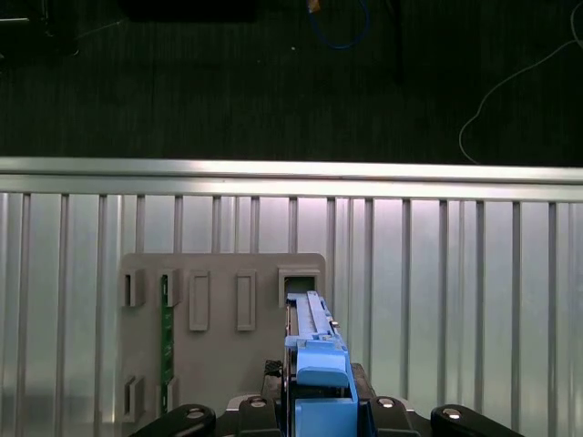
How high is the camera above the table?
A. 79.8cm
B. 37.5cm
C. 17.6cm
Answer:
B.
